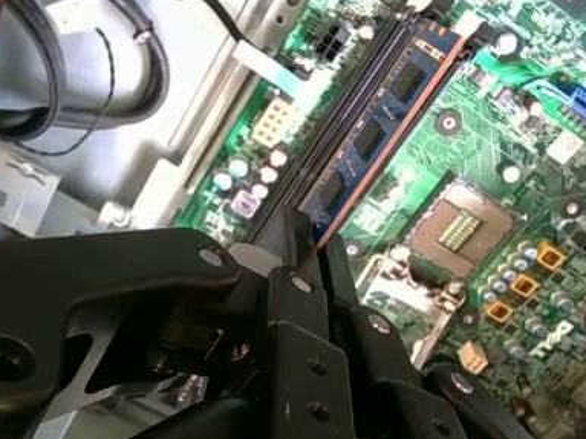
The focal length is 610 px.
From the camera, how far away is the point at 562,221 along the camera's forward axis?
0.295 metres

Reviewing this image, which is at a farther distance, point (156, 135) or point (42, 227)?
point (156, 135)

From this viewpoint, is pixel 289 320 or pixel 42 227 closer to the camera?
pixel 289 320

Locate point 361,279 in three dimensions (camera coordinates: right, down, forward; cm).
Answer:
(3.4, 3.0, 29.9)

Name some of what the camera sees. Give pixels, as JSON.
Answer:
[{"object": "ram", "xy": [381, 129]}]

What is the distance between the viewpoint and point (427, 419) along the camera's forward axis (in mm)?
91

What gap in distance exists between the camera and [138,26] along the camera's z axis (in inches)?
10.17

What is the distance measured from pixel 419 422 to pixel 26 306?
0.058m

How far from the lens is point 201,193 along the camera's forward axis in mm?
288

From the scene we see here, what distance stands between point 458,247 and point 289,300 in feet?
0.671

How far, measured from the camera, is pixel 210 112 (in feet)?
0.929

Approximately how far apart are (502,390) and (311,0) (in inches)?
9.09

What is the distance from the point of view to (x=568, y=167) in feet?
0.929

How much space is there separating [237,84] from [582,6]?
14.7cm

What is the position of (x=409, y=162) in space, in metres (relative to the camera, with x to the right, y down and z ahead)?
(0.053, -0.026, 0.283)

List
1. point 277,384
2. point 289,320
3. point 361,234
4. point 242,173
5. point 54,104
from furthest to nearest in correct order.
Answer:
point 361,234 > point 242,173 > point 54,104 > point 289,320 > point 277,384

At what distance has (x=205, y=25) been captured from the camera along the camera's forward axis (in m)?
0.271

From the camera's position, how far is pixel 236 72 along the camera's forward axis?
0.906 ft
